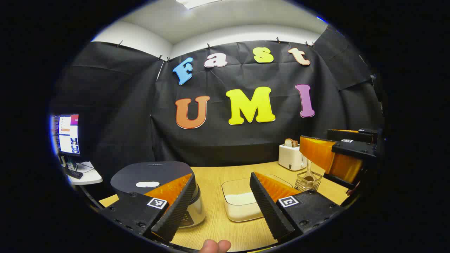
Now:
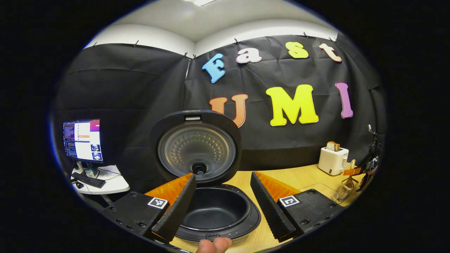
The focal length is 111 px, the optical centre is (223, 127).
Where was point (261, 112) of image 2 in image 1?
[221, 112]
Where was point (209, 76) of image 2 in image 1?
[178, 78]
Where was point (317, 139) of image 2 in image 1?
[274, 137]
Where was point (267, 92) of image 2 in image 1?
[227, 94]
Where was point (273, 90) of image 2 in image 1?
[232, 92]
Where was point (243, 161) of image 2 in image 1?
[203, 157]
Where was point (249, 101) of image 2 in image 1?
[210, 102]
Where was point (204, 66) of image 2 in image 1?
[174, 69]
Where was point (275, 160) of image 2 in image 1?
[234, 156]
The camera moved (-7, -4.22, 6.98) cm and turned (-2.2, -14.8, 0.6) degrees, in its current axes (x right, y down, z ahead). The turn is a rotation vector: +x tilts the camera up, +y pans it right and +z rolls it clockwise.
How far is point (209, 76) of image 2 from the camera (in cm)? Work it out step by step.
Same point in image 1: (178, 78)
Lens distortion: too large to triangulate
Depth by eye ≈ 91.1 cm
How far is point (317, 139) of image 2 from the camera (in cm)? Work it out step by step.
Same point in image 1: (274, 137)
Lens distortion: too large to triangulate
Depth by eye ≈ 51.0 cm
